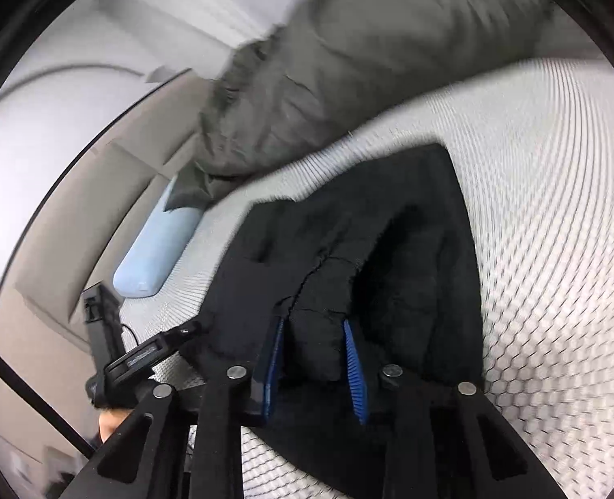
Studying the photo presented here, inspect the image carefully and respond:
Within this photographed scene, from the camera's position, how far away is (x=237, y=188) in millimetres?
720

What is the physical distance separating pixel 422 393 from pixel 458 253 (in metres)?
0.115

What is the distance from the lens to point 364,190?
22.4 cm

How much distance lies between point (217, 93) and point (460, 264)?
0.853m

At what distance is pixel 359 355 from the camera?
84 millimetres

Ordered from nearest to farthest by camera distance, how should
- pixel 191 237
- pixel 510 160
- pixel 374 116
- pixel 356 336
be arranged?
pixel 356 336, pixel 510 160, pixel 374 116, pixel 191 237

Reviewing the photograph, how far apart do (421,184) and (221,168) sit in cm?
60.1

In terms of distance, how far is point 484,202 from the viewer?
6.83 inches

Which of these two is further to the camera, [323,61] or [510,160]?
[323,61]

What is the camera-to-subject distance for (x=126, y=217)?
1079 millimetres

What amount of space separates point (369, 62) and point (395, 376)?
1.444 feet

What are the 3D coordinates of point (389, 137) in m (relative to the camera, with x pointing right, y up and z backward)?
(0.125, 0.171, -0.342)

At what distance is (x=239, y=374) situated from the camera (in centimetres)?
7.5

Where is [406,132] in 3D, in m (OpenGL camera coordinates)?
(0.145, 0.172, -0.319)

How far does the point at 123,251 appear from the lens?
40.49 inches

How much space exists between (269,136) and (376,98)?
0.264 metres

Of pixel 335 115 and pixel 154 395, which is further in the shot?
pixel 335 115

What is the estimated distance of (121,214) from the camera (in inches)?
41.84

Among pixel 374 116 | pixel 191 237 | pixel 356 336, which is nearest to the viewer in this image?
pixel 356 336

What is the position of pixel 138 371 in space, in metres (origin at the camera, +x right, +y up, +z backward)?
(-0.188, -0.132, -0.208)

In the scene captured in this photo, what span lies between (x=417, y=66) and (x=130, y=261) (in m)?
1.008

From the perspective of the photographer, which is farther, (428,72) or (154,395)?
(428,72)

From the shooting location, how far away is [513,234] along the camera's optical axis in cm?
14.1
